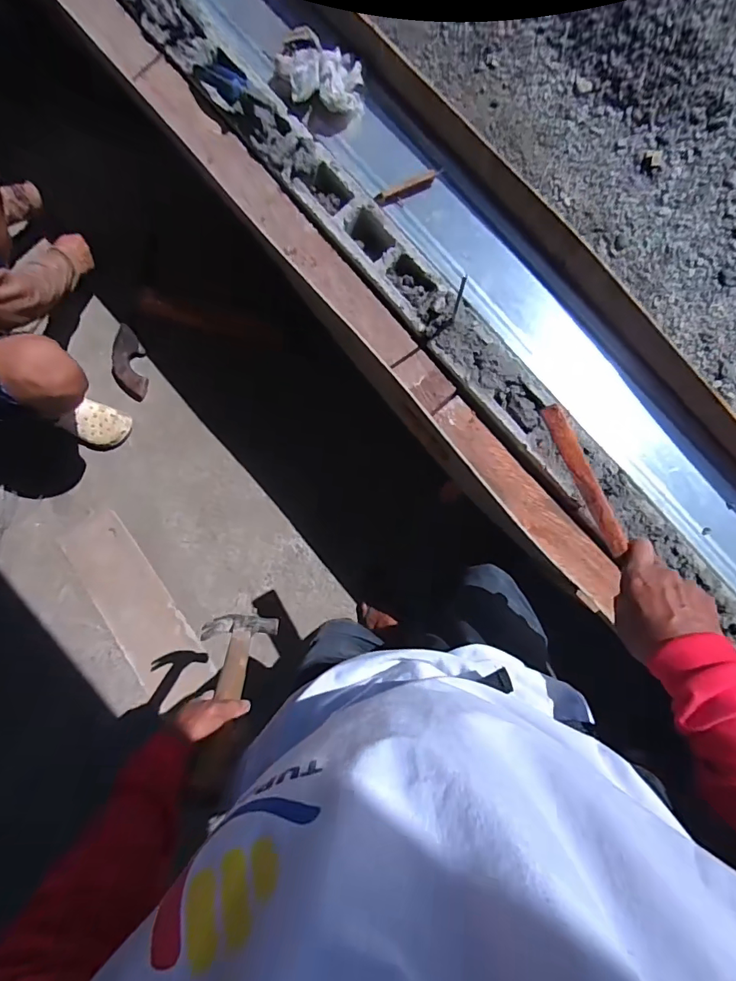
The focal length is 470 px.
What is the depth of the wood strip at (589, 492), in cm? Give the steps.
Endpoints: (548, 406), (623, 557)
Physical span ≈ 16.5 cm
Span in the image = √((623 - 548)² + (557 - 406)²) = 169 px
Depth = focal length × physical span / span in the image = 470 × 16.5 / 169 = 45.9 cm
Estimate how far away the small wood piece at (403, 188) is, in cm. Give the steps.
Endpoints: (375, 202), (440, 174)
Physical span ≈ 12.5 cm
Span in the image = √((440 - 375)² + (202 - 174)²) = 71 px
Depth = focal length × physical span / span in the image = 470 × 12.5 / 71 = 82.7 cm
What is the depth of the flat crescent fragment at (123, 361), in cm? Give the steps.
Endpoints: (124, 323), (133, 399)
Physical span ≈ 20.4 cm
Span in the image = √((133 - 124)² + (399 - 323)²) = 77 px
Depth = focal length × physical span / span in the image = 470 × 20.4 / 77 = 124.5 cm
